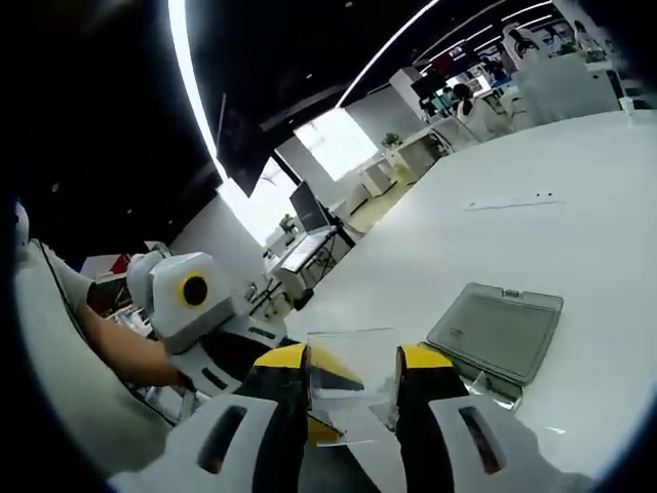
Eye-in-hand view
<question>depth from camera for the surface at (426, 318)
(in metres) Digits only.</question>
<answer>0.35</answer>
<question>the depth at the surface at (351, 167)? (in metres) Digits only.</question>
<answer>5.00</answer>
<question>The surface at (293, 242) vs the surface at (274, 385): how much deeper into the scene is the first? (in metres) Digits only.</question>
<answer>2.63</answer>
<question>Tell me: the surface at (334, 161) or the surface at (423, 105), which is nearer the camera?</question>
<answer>surface at (423, 105)</answer>
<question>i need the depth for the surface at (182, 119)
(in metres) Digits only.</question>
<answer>1.78</answer>
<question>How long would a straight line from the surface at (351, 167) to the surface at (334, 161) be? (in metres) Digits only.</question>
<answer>0.45</answer>
